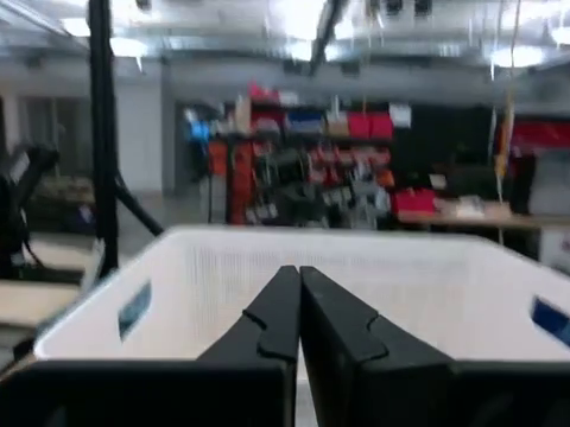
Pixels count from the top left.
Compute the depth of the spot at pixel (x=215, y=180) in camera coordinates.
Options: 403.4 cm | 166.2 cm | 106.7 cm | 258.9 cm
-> 258.9 cm
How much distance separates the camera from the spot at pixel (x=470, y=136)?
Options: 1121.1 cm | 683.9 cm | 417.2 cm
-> 417.2 cm
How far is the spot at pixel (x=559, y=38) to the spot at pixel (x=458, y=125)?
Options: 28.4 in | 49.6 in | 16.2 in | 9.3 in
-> 49.6 in
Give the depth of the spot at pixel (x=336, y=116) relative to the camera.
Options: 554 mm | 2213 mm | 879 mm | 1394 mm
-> 2213 mm
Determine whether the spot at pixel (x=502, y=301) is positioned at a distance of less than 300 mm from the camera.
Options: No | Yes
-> No
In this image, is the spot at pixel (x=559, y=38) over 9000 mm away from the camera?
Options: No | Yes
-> No
